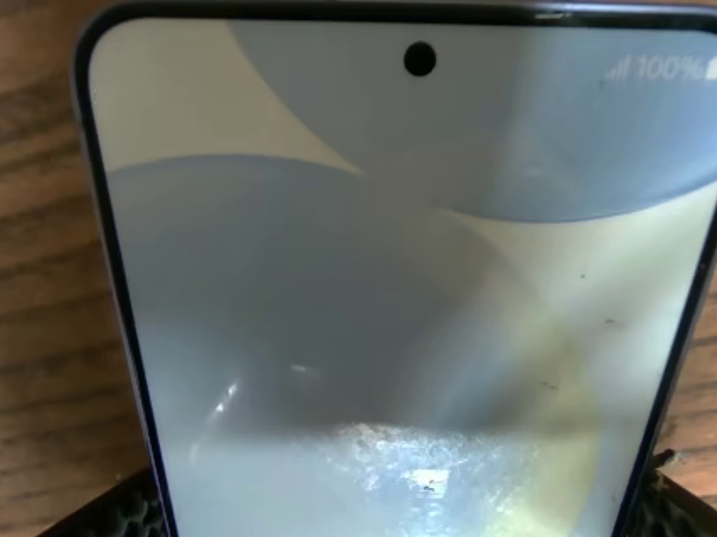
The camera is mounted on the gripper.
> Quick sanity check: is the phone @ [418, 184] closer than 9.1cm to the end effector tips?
yes
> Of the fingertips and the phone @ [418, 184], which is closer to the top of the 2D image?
the phone @ [418, 184]
